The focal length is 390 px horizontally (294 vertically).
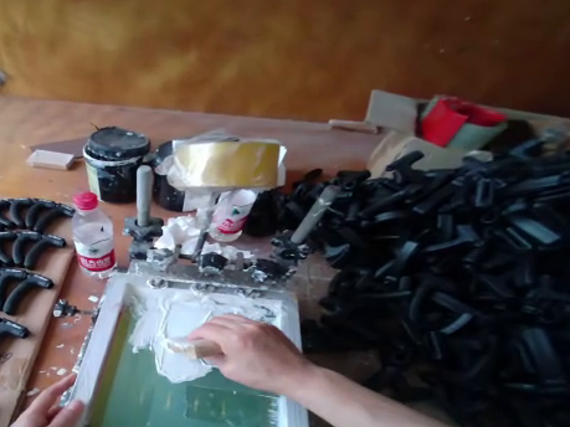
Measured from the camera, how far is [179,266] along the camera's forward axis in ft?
1.57

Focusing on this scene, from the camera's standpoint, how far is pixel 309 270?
2.524ft

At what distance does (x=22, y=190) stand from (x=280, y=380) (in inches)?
29.56

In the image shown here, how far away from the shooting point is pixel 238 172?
15.25 inches

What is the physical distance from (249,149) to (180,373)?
0.33 metres

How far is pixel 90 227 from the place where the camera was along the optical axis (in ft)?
1.70

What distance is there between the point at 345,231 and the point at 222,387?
0.47 m

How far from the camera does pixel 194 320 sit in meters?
0.47

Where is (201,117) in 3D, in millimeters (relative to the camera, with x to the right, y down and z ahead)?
(-241, -354, 1183)

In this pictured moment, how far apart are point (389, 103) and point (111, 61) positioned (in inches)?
27.34

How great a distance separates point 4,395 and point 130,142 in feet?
2.05

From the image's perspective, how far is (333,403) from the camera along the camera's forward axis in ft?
1.04

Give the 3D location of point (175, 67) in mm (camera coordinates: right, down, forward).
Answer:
(-299, -506, 1132)

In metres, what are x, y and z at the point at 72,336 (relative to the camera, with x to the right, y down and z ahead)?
(-0.312, 0.244, 0.502)

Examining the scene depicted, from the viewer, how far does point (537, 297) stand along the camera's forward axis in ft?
2.29

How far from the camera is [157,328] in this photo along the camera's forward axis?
0.44 meters

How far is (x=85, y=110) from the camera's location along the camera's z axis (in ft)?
3.69
